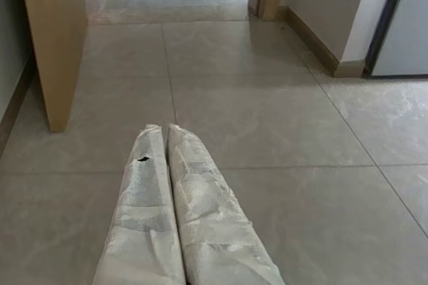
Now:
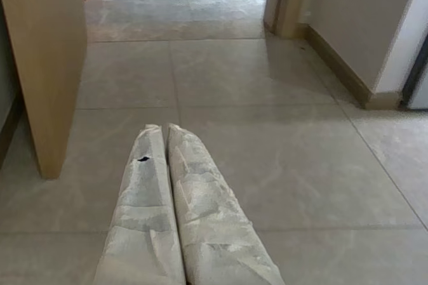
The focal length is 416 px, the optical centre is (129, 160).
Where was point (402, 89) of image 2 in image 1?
[364, 59]
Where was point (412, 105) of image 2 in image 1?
[374, 72]
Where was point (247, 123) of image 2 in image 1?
[229, 89]
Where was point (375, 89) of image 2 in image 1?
[342, 59]
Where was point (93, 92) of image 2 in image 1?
[93, 65]
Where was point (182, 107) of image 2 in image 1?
[172, 76]
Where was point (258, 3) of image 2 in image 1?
out of view
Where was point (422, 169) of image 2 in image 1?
[379, 122]
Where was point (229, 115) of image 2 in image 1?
[214, 83]
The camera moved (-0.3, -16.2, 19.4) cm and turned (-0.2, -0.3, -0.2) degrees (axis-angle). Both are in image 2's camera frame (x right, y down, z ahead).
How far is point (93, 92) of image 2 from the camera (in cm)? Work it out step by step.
In image 1: (93, 65)
Lens distortion: small
Without the rotation = (93, 65) rotated by (0.2, 0.3, 0.2) degrees = (95, 63)
Shift in y = 63 − 92 = -29 px
Pixels from centre = 63 − 160 = -97 px
Depth = (focal length × move down − pixels from centre × move ahead) ÷ shift = (416 × (-16.2) − (-97) × 19.4) ÷ (-29) = (-6739.2 − (-1881.8)) ÷ (-29) = -4857.4 ÷ (-29) = 167.5 cm
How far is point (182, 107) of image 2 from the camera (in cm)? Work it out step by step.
In image 1: (172, 76)
Lens distortion: small
Without the rotation = (172, 76) rotated by (0.2, 0.3, 0.2) degrees = (175, 75)
Shift in y = 75 − 107 = -32 px
Pixels from centre = 75 − 160 = -85 px
Depth = (focal length × move down − pixels from centre × move ahead) ÷ shift = (416 × (-16.2) − (-85) × 19.4) ÷ (-32) = (-6739.2 − (-1649)) ÷ (-32) = -5090.2 ÷ (-32) = 159.1 cm
